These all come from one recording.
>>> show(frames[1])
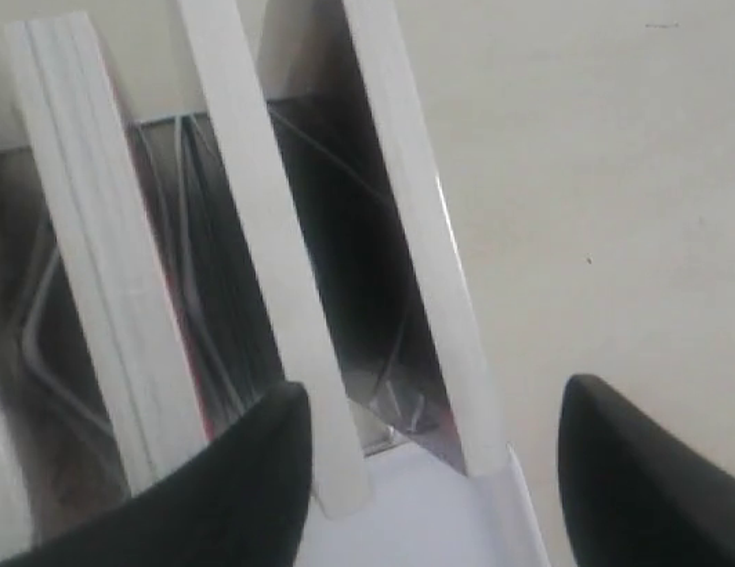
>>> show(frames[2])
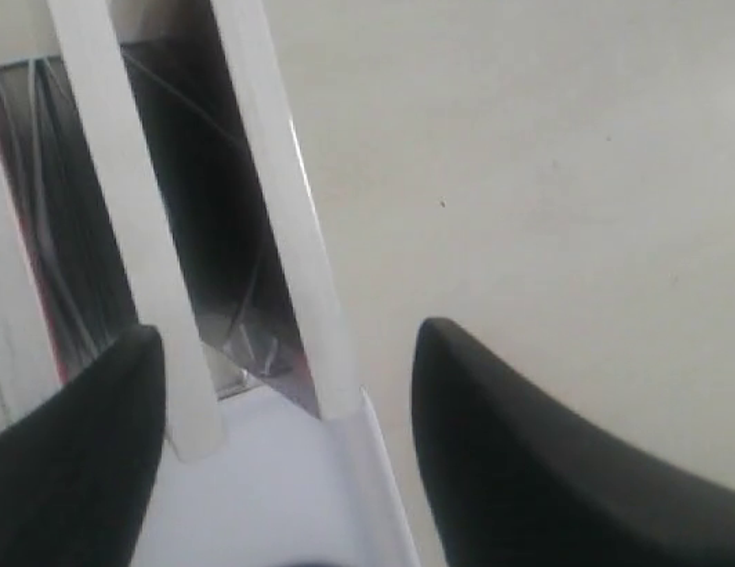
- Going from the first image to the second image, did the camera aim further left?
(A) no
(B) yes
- (A) no
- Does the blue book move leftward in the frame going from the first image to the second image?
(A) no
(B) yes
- (B) yes
